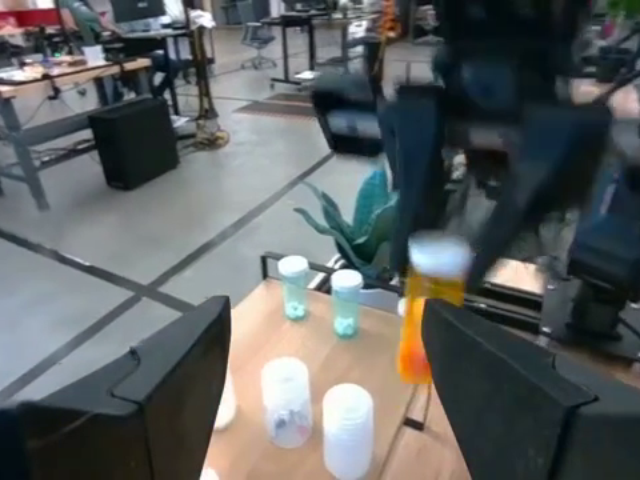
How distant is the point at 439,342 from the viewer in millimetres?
99

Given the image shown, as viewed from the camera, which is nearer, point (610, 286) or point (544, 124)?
point (544, 124)

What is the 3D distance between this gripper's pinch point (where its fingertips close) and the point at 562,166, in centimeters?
12.9

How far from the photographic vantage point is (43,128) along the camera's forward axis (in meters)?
3.06

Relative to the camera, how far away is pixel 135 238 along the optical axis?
2.64 meters

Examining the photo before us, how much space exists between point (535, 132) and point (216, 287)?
2096 millimetres

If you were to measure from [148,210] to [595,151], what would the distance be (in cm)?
309.1

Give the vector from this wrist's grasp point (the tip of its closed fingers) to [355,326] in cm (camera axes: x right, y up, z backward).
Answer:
(2.9, -6.3, -30.9)

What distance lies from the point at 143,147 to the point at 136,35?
1135 millimetres

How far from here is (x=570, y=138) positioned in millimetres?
182

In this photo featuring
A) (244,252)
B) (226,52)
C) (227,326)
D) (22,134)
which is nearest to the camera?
(227,326)

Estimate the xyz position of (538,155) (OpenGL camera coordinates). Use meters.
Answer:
(0.092, 0.036, -0.187)

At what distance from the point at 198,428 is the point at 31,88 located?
3.47m

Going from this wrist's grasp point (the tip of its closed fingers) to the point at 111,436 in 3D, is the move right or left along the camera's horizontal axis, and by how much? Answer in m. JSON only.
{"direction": "left", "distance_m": 0.027}

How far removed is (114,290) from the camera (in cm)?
217.9

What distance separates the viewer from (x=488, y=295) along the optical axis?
0.68 m

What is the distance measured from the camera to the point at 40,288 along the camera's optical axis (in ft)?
7.18

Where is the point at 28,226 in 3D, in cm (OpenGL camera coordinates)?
(-197.4, 9.5, -280.1)

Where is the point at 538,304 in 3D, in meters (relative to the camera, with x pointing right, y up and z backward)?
(0.321, -0.096, -0.653)

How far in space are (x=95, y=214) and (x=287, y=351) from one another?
9.843 feet

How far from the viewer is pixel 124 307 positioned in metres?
2.05

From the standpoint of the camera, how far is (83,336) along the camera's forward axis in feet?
6.13

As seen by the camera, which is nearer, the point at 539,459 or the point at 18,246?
the point at 539,459

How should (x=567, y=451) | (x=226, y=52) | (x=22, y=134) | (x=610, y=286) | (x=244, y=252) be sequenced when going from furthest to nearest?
1. (x=226, y=52)
2. (x=22, y=134)
3. (x=244, y=252)
4. (x=610, y=286)
5. (x=567, y=451)

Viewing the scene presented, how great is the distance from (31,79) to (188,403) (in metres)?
3.58

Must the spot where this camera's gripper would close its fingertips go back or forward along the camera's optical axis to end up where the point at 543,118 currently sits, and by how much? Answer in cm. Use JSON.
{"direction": "forward", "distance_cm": 8.2}
